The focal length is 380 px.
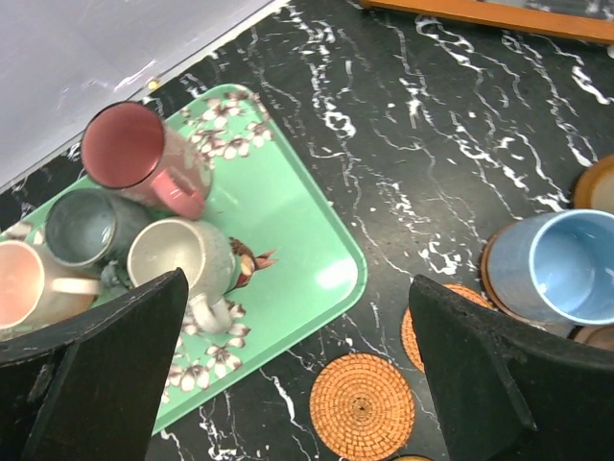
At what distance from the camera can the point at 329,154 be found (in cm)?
44.0

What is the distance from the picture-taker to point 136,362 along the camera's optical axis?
0.347 ft

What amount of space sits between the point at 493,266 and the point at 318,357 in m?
0.202

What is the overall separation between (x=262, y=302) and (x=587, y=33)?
450mm

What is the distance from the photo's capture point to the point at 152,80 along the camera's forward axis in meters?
0.495

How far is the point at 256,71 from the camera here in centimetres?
47.2

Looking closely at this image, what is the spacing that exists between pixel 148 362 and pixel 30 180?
1.671 feet

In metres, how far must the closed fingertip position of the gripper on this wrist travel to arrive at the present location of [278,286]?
0.275

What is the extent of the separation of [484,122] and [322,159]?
0.186m

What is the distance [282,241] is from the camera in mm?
428

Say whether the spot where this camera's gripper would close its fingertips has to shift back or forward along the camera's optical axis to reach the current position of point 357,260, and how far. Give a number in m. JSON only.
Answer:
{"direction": "forward", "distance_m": 0.258}

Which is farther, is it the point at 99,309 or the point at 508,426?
the point at 99,309

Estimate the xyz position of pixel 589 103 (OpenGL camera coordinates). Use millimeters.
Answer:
(315, 141, -404)

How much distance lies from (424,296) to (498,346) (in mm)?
48

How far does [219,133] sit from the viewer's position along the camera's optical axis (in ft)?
1.514

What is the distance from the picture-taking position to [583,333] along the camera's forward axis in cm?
36.5

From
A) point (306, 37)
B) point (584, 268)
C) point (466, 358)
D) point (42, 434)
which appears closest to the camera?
point (42, 434)

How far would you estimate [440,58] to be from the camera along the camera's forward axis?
43.8cm

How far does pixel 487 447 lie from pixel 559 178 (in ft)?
1.328

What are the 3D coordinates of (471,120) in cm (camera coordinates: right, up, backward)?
(19.3, 12.6, -42.1)

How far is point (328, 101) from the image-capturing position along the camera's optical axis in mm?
451

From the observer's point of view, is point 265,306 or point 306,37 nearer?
point 265,306

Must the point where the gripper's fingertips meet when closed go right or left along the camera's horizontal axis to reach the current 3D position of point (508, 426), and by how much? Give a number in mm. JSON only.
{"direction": "right", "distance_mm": 45}

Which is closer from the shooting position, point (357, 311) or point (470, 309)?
point (470, 309)

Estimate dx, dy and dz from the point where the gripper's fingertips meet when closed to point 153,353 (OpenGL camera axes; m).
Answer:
(-0.044, -0.019, 0.032)

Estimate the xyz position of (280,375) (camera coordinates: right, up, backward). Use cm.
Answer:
(-2.1, -15.4, -40.9)

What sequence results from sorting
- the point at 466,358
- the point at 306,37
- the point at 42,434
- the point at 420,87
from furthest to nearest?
the point at 306,37 → the point at 420,87 → the point at 466,358 → the point at 42,434
